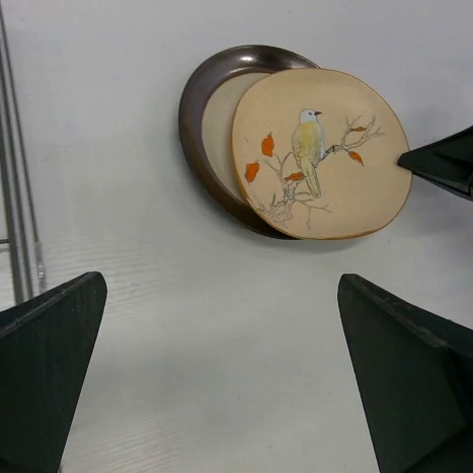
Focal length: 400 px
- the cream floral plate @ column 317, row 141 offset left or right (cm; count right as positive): 9.3
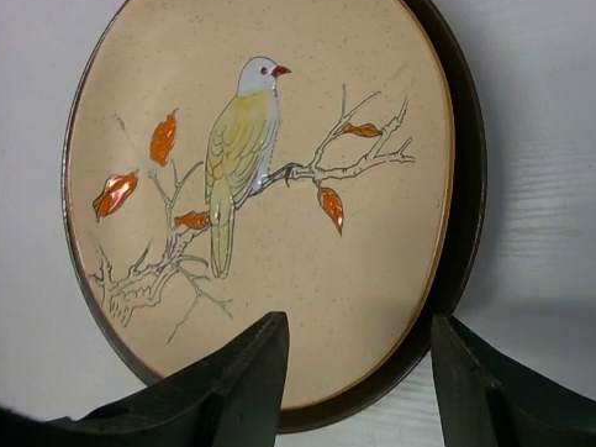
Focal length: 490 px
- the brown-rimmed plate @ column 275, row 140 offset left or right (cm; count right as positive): -3.7
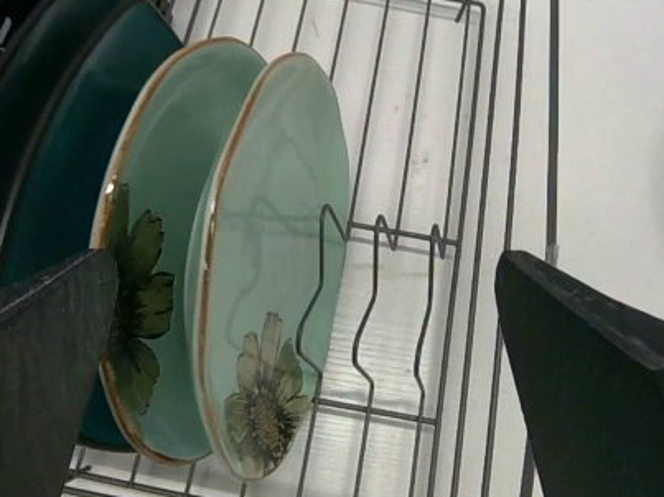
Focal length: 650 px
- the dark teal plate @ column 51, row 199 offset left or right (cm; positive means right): -9.3
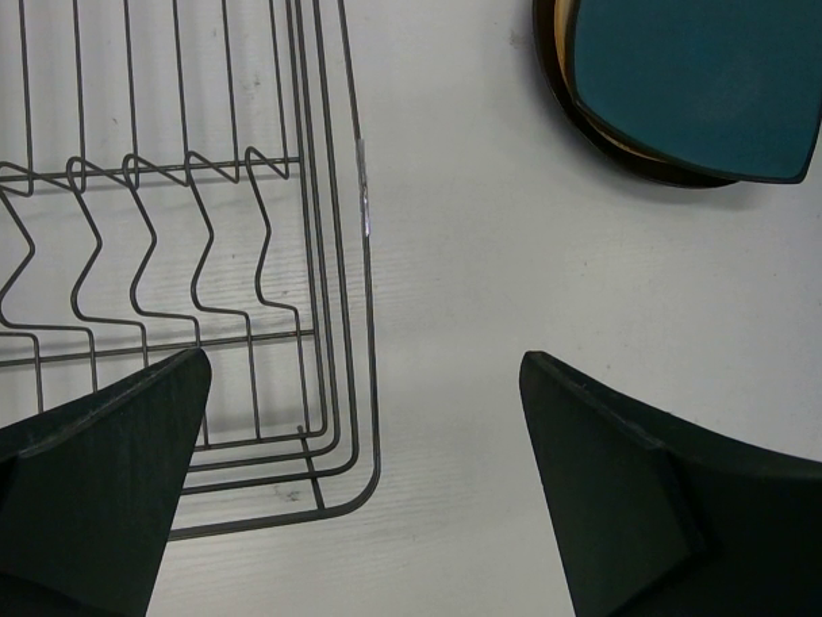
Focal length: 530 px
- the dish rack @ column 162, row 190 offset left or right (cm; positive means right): -13.8
